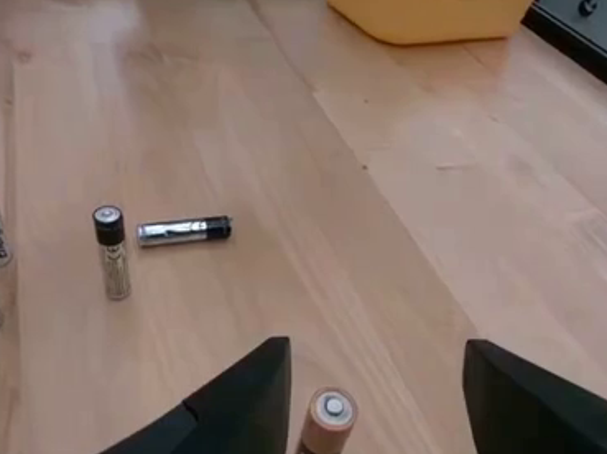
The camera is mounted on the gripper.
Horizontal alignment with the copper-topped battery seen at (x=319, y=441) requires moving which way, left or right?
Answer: Left
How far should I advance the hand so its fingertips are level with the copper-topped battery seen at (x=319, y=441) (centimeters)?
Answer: 2.9 centimeters
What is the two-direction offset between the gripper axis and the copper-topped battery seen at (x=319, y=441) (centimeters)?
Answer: 1.4 centimeters left, then 4.5 centimeters down
